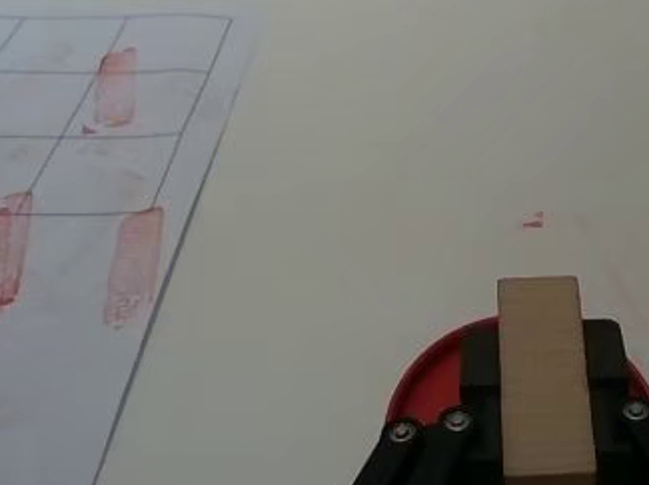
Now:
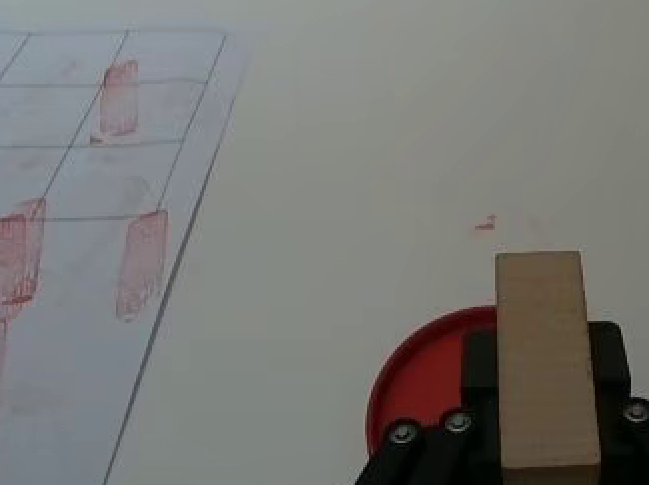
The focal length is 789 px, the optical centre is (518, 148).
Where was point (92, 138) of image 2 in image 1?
[85, 129]
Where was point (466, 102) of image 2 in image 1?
[489, 96]
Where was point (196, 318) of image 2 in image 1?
[192, 326]
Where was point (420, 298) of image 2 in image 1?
[438, 308]
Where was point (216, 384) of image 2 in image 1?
[212, 400]
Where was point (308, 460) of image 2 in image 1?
out of view
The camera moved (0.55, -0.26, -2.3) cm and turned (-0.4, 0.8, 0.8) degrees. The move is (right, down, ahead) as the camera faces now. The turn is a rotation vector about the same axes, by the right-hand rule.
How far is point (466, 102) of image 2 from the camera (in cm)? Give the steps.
Match in image 1: (489, 96)
Lens distortion: small
Without the rotation = (489, 96) rotated by (0.4, -0.8, -0.8) degrees = (477, 91)
Shift in x = 477 - 466 = 11 px
Pixels from centre = 477 - 518 = -41 px
Depth = (focal length * move right - pixels from centre * move ahead) / shift = (789 * 0.55 - (-41) * (-2.3)) / 11 = (433.95 - 94.3) / 11 = 339.65 / 11 = 30.9 cm
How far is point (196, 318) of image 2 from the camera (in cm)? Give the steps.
Match in image 1: (192, 326)
Lens distortion: small
Without the rotation = (192, 326) rotated by (0.4, -0.8, -0.8) degrees = (182, 326)
Shift in x = 182 - 196 = -14 px
Pixels from centre = 182 - 518 = -336 px
Depth = (focal length * move right - pixels from centre * move ahead) / shift = (789 * 0.55 - (-336) * (-2.3)) / (-14) = (433.95 - 772.8) / (-14) = -338.85 / (-14) = 24.2 cm
